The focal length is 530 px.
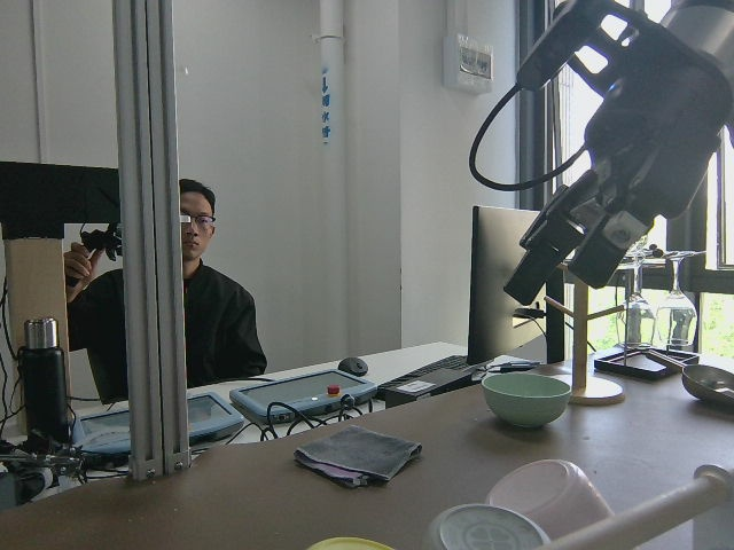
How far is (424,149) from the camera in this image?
8.828 ft

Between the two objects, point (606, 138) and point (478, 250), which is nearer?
point (606, 138)

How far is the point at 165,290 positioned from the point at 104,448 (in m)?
0.450

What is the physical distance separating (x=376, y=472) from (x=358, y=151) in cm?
230.8

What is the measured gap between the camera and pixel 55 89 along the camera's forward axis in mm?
2327

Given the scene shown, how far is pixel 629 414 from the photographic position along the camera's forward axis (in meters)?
0.852

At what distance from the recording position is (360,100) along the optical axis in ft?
8.993

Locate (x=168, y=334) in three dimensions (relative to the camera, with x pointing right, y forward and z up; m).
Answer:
(-0.240, 0.642, -0.067)

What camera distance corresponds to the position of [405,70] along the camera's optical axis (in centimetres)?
257.5

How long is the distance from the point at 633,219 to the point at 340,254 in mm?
2536

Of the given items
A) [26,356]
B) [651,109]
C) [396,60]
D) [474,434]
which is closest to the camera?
[651,109]

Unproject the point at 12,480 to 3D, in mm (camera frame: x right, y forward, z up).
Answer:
(-472, 704, -269)

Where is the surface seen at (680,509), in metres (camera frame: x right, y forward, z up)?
(0.136, 0.231, -0.101)

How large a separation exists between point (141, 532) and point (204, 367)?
48.55 inches

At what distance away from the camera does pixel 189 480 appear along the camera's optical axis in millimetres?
632

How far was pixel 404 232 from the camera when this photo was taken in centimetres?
261.6

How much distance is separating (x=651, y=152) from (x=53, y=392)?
108.9 cm

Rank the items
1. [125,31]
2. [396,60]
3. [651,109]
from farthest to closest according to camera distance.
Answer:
[396,60] > [125,31] > [651,109]

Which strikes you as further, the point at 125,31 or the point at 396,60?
the point at 396,60

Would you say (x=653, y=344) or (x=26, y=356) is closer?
(x=26, y=356)

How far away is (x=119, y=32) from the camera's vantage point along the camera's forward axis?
602 mm

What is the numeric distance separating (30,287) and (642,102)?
3.743ft

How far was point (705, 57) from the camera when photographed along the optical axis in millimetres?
328
